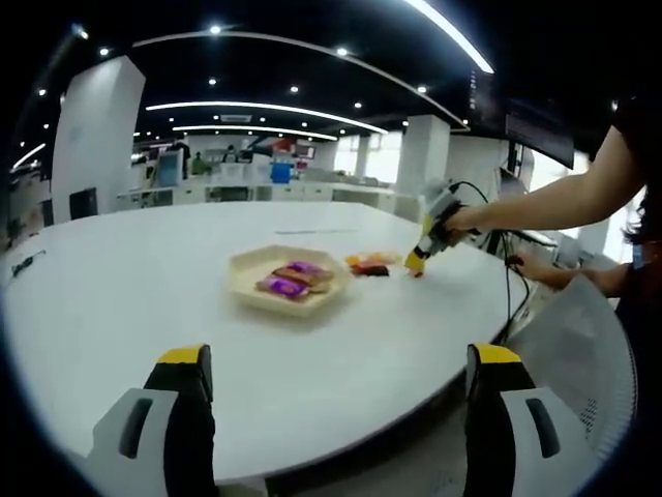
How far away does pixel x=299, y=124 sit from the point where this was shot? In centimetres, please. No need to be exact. Looks like 526 cm.
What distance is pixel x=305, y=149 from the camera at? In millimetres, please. Pixel x=305, y=149 sits about 5099 mm away.
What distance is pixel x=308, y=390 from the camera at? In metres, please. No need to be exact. 0.18 m from the camera.
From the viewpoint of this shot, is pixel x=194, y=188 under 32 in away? No.
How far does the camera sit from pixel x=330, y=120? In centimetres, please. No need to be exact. Pixel x=330, y=120 sits about 504 cm away.
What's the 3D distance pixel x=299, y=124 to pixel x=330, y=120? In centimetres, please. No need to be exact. I get 90 cm.
